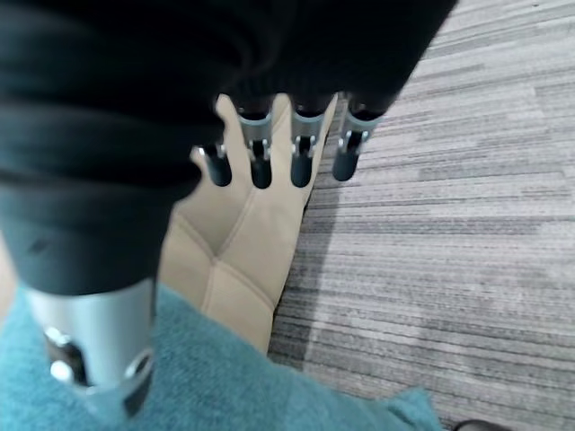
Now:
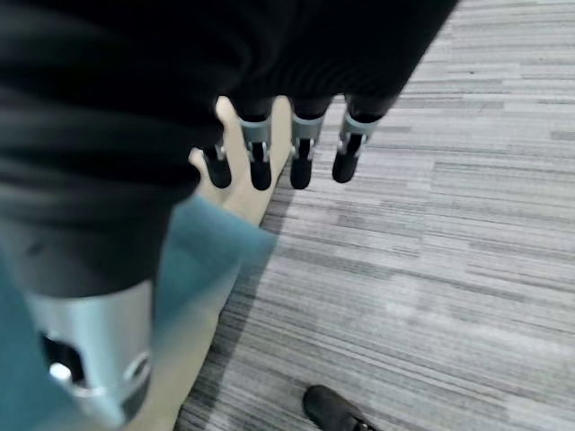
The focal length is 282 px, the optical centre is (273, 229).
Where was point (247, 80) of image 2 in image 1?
on the gripper
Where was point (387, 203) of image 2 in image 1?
[488, 141]
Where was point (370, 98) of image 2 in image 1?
on the gripper
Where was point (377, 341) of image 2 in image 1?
[554, 327]
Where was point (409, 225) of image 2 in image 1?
[534, 160]
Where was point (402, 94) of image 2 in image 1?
[458, 40]
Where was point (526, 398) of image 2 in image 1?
out of view
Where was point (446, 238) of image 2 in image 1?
out of view
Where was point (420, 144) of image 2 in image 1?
[505, 75]
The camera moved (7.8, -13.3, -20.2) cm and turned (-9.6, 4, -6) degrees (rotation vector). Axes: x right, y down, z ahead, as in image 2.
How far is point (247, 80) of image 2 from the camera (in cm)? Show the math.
Match in image 1: it moves with the camera, so can't triangulate
Depth by eye ≈ 7.3 cm
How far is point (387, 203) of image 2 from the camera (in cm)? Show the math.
Match in image 1: (488, 141)
Lens distortion: small
With the camera's turn undone = (488, 141) rotated by (9.6, -4, 6) degrees = (480, 115)
Shift in x = 480 − 387 = 93 px
Pixels from centre = 480 − 273 = 207 px
Depth = (focal length × move right − pixels from centre × move ahead) / shift = (282 × 7.8 − 207 × (-20.2)) / 93 = (2199.6 − (-4181.4)) / 93 = 6381 / 93 = 68.6 cm
